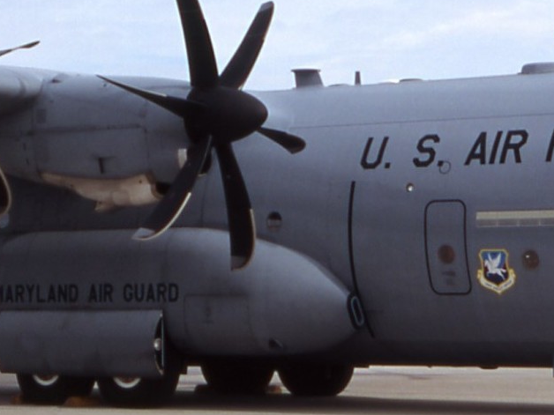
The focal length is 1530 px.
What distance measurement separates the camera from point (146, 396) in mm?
21147

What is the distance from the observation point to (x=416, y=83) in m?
20.9

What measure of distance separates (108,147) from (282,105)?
3.32 m

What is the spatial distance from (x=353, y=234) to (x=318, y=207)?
2.18 feet

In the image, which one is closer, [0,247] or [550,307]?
[550,307]

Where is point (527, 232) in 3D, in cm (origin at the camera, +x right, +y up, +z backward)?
(307, -30, -1866)

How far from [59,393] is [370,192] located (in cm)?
546

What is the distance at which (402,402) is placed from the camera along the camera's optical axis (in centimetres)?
2240

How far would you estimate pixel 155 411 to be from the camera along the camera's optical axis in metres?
20.6

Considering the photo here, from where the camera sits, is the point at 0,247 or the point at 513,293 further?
the point at 0,247

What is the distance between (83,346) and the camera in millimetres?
21019

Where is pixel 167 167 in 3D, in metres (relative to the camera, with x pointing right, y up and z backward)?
(-1.37, 0.50, -19.32)

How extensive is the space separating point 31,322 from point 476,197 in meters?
6.62

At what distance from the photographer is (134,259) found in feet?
69.4

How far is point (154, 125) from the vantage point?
63.1 feet

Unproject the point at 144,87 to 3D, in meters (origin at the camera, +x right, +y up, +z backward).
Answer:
(-1.71, 1.55, -19.98)

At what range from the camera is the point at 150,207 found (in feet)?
71.1

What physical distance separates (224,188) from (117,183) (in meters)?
1.41

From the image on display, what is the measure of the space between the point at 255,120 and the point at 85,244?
3682 mm

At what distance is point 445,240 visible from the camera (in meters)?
19.2
